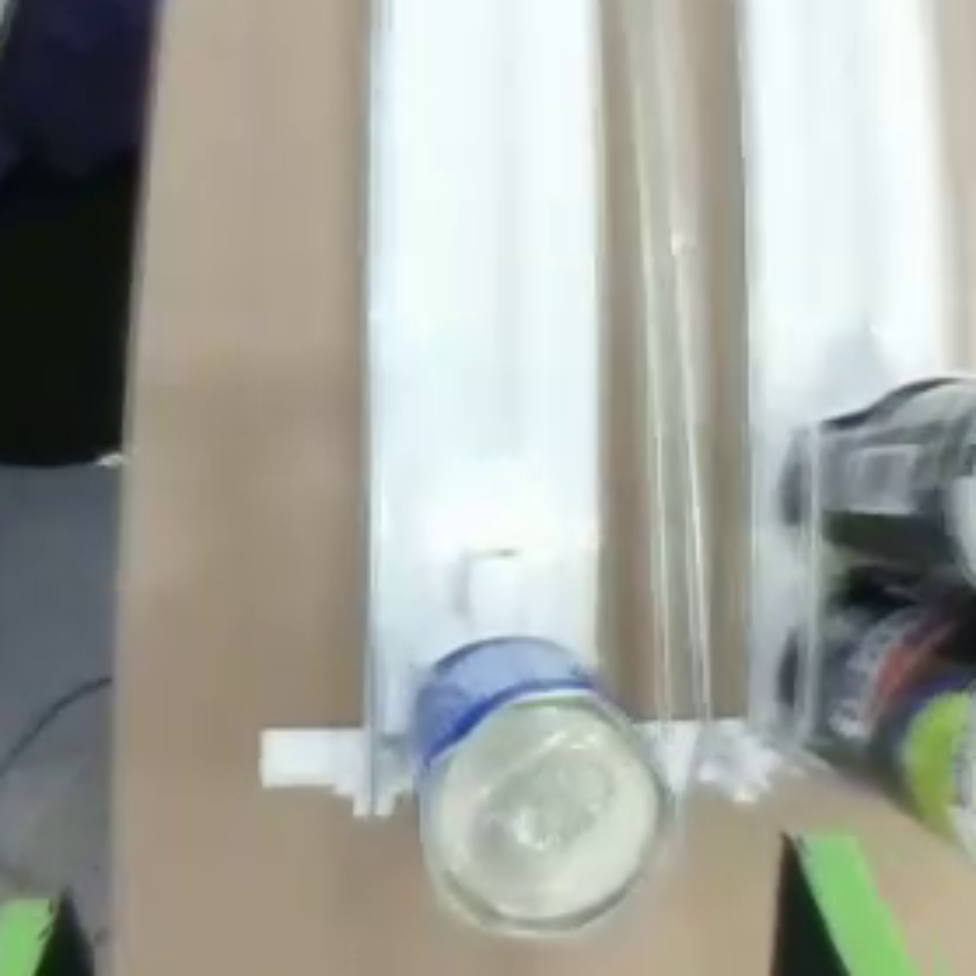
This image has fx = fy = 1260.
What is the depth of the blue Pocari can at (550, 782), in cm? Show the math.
True span ≈ 4.8 cm
Endpoints: (417, 798), (657, 770)
Span in the image = √((657 - 417)² + (798 - 770)²) = 242 px
Depth = focal length · true span / span in the image = 1260 · 4.8 / 242 = 25.0 cm
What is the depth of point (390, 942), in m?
0.391
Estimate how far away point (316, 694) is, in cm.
38.7
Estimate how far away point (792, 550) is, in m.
0.383
